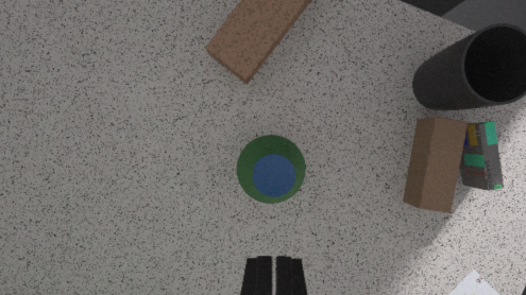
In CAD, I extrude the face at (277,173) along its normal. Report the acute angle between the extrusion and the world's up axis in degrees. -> 0
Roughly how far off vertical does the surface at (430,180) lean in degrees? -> 89
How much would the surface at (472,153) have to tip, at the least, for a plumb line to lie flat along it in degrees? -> 0
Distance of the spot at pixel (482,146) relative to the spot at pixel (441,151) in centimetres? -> 4.3
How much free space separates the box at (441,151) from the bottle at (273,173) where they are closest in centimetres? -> 14.1
